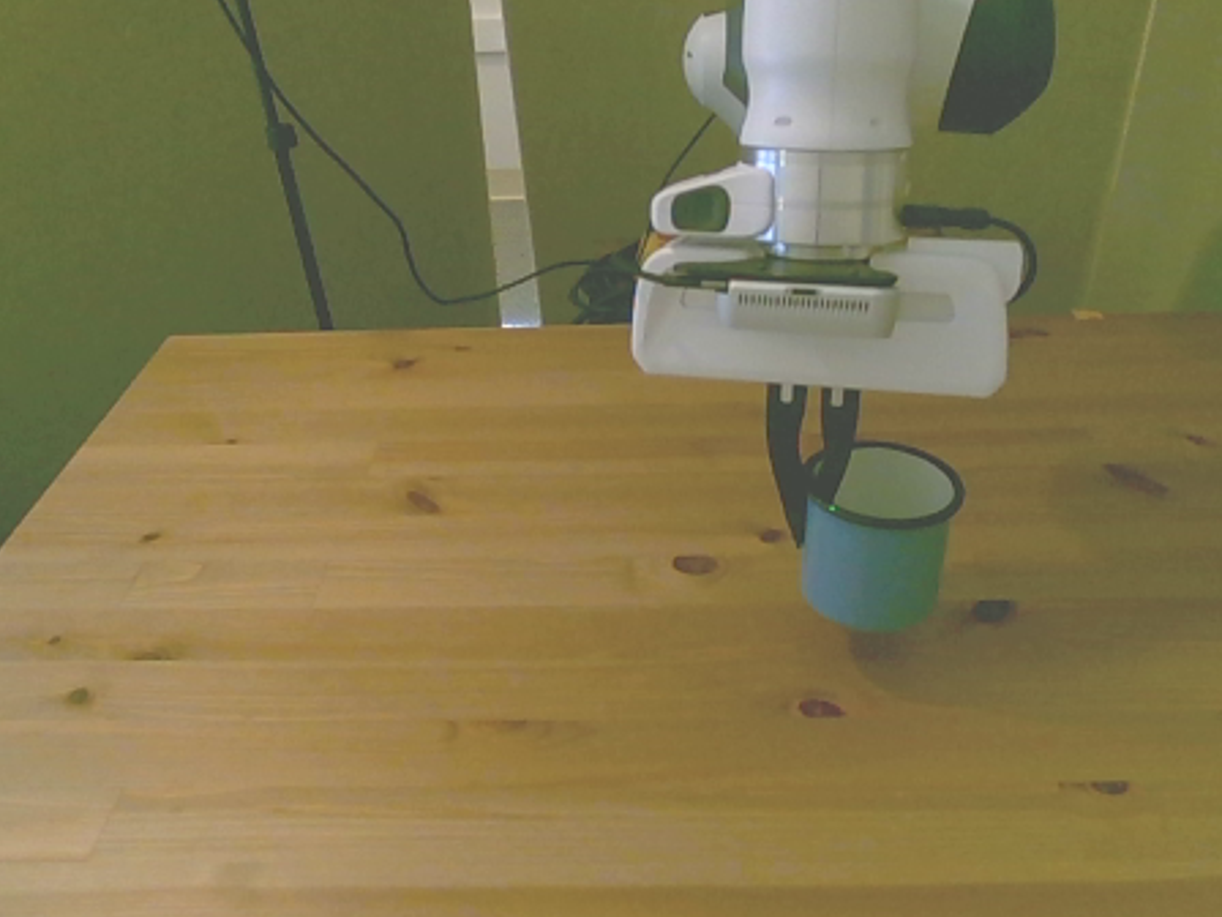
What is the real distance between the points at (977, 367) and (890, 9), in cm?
18.1
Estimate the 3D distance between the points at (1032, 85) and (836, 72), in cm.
14.6
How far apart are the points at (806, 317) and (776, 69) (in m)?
0.13
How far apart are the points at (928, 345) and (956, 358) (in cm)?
1.5
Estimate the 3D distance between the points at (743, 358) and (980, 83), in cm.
19.5
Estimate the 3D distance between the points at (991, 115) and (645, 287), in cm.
21.4
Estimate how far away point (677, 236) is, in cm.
56.2
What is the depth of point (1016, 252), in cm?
54.5
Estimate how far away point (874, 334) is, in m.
0.56
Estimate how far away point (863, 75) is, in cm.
50.8
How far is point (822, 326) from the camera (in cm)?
56.6
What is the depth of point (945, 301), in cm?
54.9
